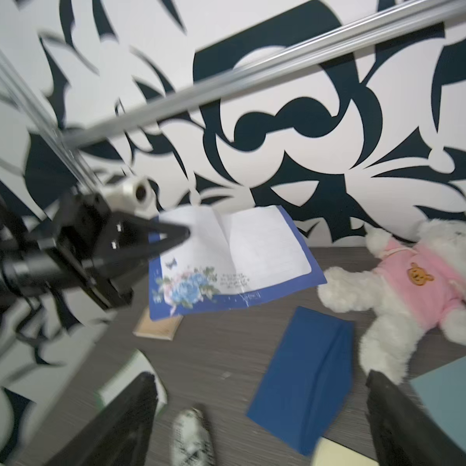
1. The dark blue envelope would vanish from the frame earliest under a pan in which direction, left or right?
left
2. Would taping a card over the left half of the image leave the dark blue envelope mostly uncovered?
yes
